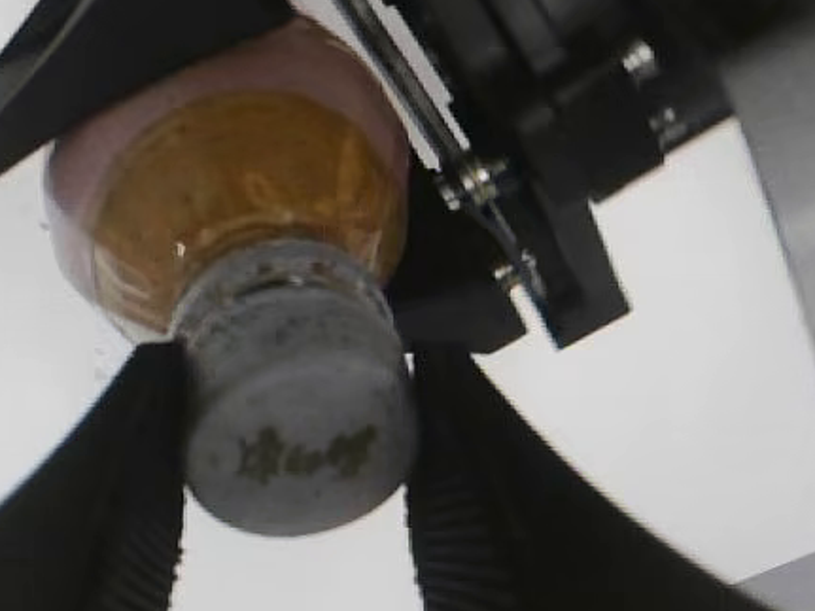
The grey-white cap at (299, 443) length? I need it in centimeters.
3.5 centimeters
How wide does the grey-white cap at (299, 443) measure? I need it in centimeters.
2.4 centimeters
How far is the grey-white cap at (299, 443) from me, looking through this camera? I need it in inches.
4.1 inches
